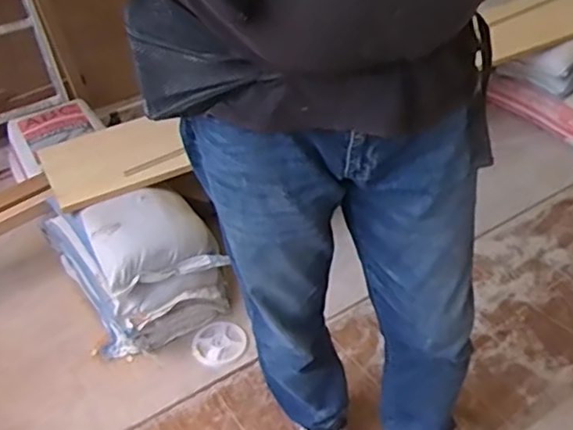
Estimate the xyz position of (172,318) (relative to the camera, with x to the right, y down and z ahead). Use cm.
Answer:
(-27.1, 24.6, 145.0)

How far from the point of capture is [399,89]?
0.600m

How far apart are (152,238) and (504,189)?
1.018 metres

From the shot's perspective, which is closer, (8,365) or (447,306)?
(447,306)

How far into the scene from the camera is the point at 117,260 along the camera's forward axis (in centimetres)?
137.4

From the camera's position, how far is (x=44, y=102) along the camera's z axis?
7.091ft

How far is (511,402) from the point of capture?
1272 millimetres

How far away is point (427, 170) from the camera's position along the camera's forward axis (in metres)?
0.726

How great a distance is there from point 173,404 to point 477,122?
915 mm

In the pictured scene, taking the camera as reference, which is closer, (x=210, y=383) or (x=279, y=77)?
(x=279, y=77)

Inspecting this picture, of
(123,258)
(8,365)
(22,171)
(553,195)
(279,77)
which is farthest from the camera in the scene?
(22,171)

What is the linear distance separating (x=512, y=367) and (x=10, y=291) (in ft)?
4.247

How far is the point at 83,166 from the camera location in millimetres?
1656

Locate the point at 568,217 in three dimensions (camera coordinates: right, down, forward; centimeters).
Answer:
(75.7, 0.7, 169.9)

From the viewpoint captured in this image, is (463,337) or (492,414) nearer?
(463,337)

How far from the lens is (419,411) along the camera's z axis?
106.5cm

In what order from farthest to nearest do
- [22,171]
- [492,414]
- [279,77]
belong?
[22,171] > [492,414] > [279,77]

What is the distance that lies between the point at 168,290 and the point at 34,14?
127.7 cm

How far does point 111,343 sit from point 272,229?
2.702 ft

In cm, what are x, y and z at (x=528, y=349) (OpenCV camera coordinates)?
(52.8, 29.4, 137.5)

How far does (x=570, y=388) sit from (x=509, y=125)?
42.17 inches

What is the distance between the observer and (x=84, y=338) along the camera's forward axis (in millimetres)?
1523

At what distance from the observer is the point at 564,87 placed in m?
1.940
